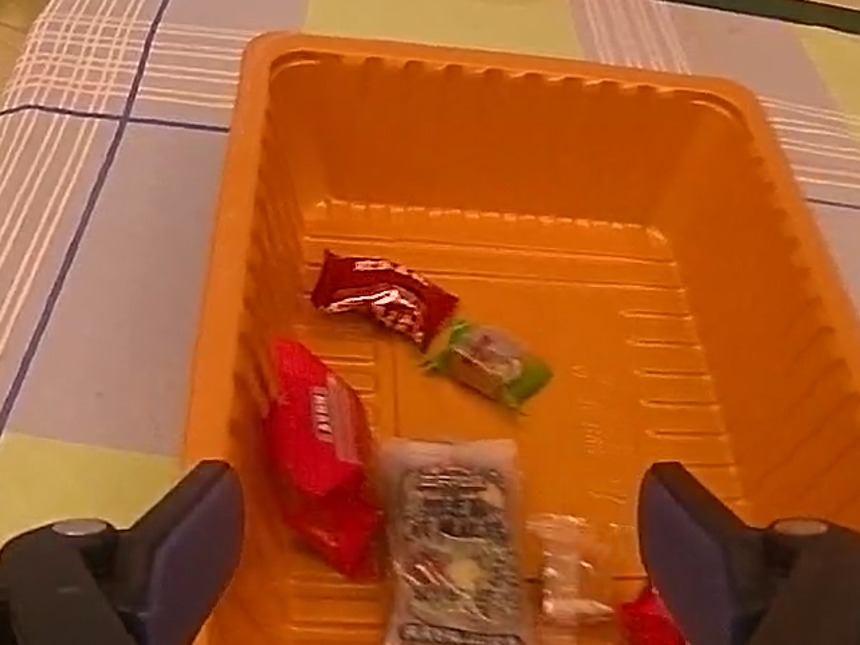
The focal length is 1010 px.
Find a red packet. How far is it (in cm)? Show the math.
Location: (321, 451)
Endpoints: (268, 464), (370, 453)
Apparent size = sqrt((370 - 268)^2 + (464 - 453)^2) = 103 px
Physical size: about 2.9 cm
Depth = focal length * physical size / apparent size = 1010 * 2.9 / 103 = 28.4 cm
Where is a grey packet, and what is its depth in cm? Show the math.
Location: (452, 565)
Endpoints: (390, 565), (523, 564)
Apparent size = sqrt((523 - 390)^2 + (565 - 564)^2) = 133 px
Physical size: about 3.9 cm
Depth = focal length * physical size / apparent size = 1010 * 3.9 / 133 = 29.6 cm
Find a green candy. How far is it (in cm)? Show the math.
Location: (493, 364)
Endpoints: (435, 335), (543, 389)
Apparent size = sqrt((543 - 435)^2 + (389 - 335)^2) = 121 px
Physical size: about 4.4 cm
Depth = focal length * physical size / apparent size = 1010 * 4.4 / 121 = 36.7 cm
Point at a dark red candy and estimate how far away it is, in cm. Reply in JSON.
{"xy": [374, 290], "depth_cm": 36.4}
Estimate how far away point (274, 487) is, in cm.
28.1
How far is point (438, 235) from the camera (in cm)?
41.4
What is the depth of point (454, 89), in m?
0.399
